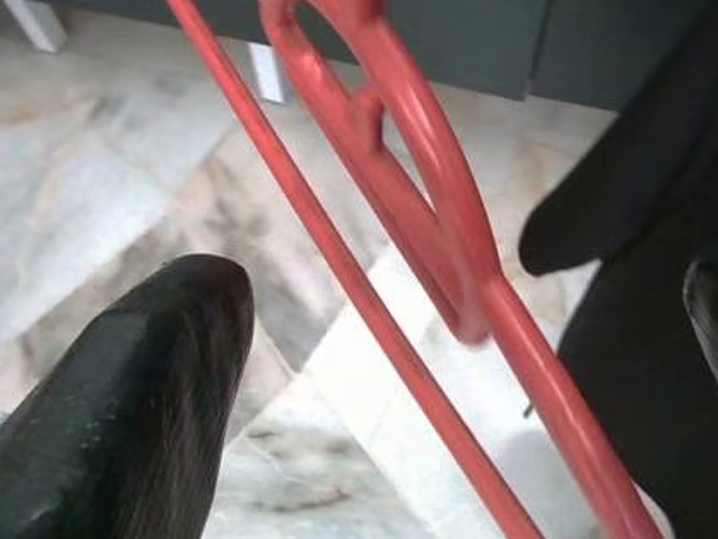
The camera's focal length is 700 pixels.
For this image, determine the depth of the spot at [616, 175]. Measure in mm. 363 mm
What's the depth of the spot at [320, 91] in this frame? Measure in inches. 5.9 in
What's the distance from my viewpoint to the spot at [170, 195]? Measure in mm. 1015 mm
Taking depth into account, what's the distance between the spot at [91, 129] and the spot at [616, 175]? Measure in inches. 35.5 in
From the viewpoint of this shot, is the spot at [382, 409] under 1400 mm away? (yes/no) yes
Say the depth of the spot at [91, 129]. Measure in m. 1.072 m
